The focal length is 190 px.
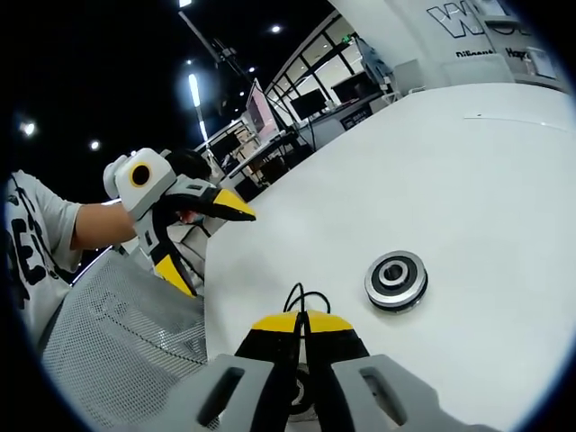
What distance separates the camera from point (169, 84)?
6.510 ft

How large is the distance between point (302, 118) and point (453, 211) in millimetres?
2494

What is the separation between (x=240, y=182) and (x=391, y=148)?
297.7cm

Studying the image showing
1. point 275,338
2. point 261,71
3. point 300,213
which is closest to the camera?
point 275,338

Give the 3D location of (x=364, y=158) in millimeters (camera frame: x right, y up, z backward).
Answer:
(133, 121, -336)

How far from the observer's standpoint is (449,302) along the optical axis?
0.265 ft

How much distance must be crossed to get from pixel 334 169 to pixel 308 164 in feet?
0.57

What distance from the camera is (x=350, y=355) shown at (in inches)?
2.25

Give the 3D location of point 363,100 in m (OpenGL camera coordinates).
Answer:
(0.745, 1.338, -1.704)

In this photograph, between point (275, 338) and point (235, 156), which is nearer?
point (275, 338)

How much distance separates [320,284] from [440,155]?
0.24 metres

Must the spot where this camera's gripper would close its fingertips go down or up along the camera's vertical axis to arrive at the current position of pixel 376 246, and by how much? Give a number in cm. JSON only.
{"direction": "up", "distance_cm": 4.0}

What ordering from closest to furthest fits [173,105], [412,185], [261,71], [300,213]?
1. [412,185]
2. [300,213]
3. [173,105]
4. [261,71]

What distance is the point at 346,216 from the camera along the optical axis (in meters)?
0.23

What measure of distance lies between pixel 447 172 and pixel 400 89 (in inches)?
89.57

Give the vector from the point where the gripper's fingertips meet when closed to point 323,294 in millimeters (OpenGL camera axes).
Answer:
(19, 0, -26)

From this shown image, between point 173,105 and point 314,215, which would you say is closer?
point 314,215

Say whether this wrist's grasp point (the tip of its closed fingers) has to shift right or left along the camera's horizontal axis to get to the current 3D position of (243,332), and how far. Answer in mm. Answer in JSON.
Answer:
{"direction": "left", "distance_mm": 55}

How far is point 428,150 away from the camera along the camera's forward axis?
0.736 feet

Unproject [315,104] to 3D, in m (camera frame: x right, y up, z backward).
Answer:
(0.264, 1.554, -2.194)

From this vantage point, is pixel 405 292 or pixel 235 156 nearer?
pixel 405 292

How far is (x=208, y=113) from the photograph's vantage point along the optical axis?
348.5 cm

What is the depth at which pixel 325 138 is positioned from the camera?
2.07 meters

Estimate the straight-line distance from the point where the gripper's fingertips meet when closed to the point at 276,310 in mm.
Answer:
50

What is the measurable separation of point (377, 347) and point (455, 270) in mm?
73

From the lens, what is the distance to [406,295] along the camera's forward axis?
0.09 metres

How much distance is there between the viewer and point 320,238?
0.22 m
